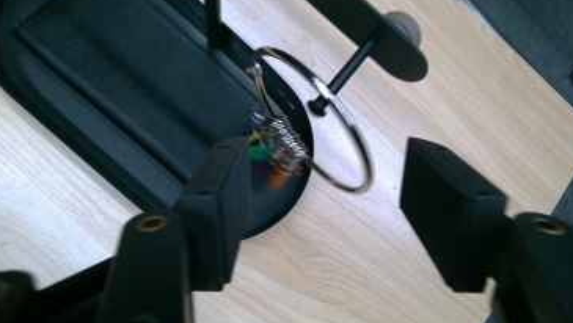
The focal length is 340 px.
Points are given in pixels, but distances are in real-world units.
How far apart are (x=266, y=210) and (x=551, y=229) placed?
0.783 feet

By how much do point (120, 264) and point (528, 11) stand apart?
153.7 centimetres

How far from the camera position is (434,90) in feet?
1.137

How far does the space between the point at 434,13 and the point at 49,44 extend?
36.6 centimetres

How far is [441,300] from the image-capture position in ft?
1.085

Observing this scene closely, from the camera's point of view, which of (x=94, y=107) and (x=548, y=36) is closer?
(x=94, y=107)

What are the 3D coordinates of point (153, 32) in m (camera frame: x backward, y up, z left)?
(-0.303, 0.115, 0.118)

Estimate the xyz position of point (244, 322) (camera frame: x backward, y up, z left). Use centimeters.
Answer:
(-29.9, -13.9, 3.6)

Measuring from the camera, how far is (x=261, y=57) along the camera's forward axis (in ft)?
0.999

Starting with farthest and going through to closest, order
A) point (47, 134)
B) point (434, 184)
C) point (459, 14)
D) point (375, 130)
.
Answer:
point (459, 14) > point (375, 130) > point (47, 134) > point (434, 184)

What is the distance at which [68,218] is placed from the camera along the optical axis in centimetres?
28.2

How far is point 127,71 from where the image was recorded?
0.973 ft

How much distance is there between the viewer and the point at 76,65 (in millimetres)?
288

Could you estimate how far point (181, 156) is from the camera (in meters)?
0.296

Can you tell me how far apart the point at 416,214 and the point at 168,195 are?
24.1 centimetres

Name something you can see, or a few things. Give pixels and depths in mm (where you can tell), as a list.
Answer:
- light wooden table (36, 223): 278 mm
- raised rectangular block (131, 65): 298 mm
- metal ring (341, 124)

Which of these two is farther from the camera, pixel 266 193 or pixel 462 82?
pixel 462 82

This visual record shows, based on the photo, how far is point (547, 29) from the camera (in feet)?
3.888
